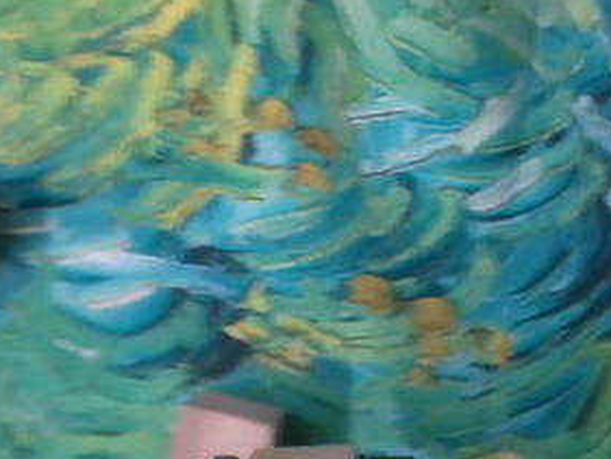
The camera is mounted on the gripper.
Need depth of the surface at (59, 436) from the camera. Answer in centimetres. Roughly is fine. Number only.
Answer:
33
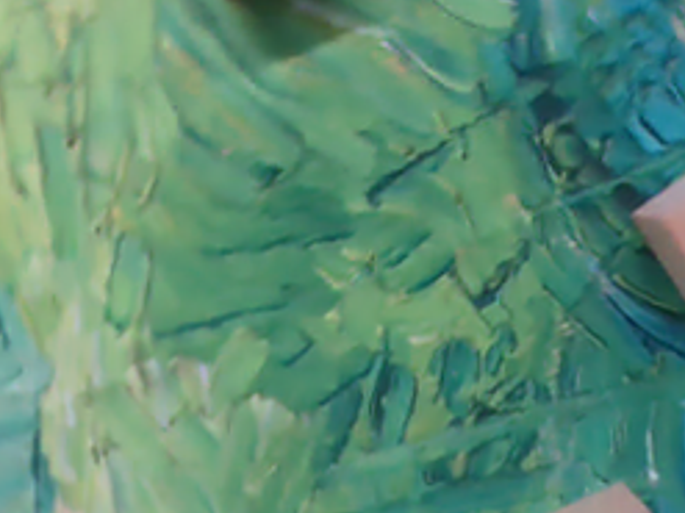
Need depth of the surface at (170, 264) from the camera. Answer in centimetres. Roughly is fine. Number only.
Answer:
33
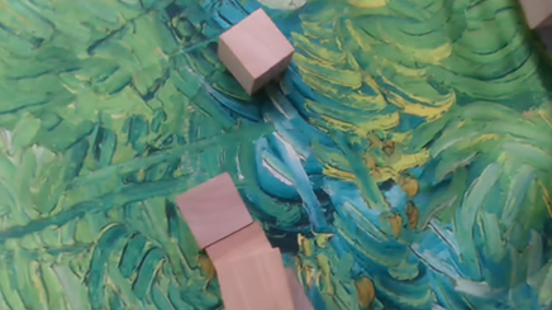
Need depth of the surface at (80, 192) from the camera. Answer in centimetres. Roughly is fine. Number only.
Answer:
32
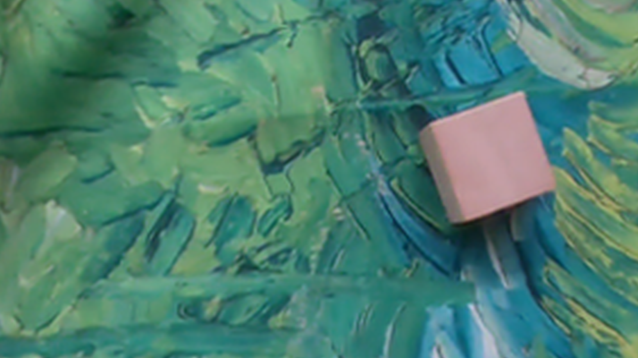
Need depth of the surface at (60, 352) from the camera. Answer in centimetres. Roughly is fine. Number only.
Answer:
32
